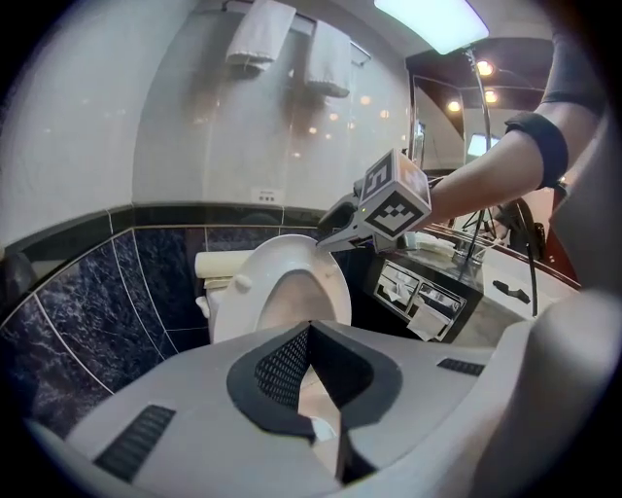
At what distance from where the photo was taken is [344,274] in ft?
2.361

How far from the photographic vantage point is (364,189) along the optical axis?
0.174m

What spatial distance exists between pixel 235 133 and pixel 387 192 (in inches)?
16.82

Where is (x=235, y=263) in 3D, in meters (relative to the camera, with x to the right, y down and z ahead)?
(-0.201, 0.045, 0.385)

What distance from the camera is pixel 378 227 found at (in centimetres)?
17.3

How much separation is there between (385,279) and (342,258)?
221 millimetres

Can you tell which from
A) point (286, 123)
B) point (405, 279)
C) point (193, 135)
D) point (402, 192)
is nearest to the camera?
point (402, 192)

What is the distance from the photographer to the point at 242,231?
432 mm

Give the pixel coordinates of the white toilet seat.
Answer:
[256, 283]

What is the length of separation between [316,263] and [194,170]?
407 mm

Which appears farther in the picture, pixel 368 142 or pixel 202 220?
pixel 368 142

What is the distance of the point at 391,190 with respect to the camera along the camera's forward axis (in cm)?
13.1

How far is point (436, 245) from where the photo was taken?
576mm

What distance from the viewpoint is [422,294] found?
399 millimetres

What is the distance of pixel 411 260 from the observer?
0.437 m

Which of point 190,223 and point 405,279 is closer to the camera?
point 190,223

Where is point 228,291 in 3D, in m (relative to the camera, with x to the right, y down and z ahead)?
(-0.153, 0.086, 0.260)

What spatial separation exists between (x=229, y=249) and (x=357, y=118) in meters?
0.697
